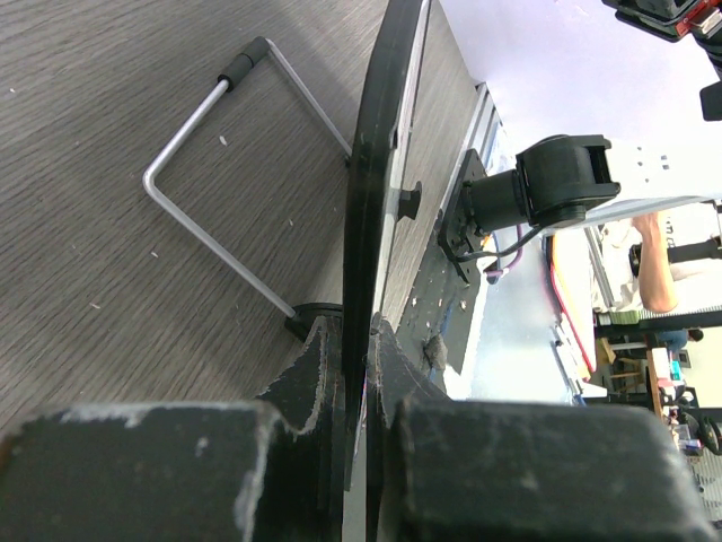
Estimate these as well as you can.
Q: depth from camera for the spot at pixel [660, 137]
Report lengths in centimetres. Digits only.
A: 67.7
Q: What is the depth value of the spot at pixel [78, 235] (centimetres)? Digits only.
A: 17.2
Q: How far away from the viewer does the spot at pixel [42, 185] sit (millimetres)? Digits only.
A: 164
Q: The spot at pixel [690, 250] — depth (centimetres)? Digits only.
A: 124.3
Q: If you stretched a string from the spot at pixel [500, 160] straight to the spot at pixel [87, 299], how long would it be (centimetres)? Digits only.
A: 65.3
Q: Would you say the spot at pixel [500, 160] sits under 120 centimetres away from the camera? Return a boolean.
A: true
